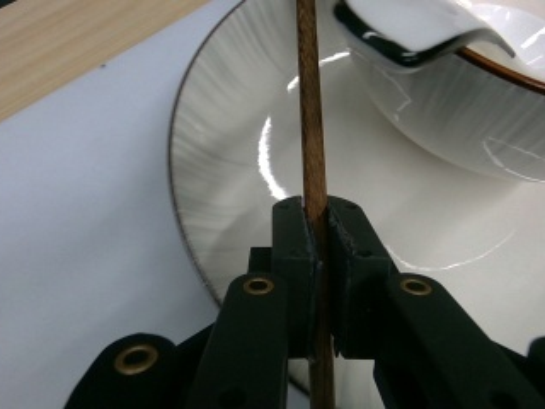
The depth of the point at (230, 178) is 0.130 metres.
In the real scene, the point at (278, 322) and the point at (290, 101) are separated by 0.109 metres, point to point.
The camera sees the point at (278, 322) at a depth of 0.059 metres.
The segment joining the point at (196, 79) and the point at (230, 178) has a length of 0.035 metres.
The camera's distance to the point at (77, 111) comes out to 0.158 metres.
The depth of the point at (164, 142) is 0.151 metres.
The distance from the camera to the point at (196, 79) is 0.126 metres.
The camera sees the point at (290, 101) at a depth of 0.150 metres.
